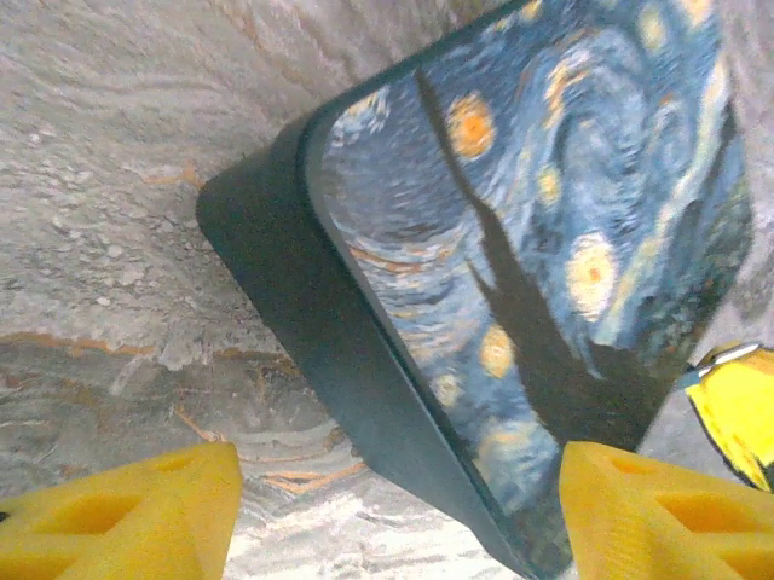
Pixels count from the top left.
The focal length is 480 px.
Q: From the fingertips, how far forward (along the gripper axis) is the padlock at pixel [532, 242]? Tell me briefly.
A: About 1.4 inches along the axis.
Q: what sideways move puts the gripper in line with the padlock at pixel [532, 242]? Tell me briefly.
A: Something like 1.2 inches to the right.
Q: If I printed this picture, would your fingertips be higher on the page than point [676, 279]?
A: No.
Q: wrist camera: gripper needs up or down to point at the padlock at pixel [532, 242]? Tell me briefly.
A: Up.
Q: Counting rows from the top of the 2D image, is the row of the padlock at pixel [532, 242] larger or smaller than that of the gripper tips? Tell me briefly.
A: The row number is smaller for the padlock at pixel [532, 242].
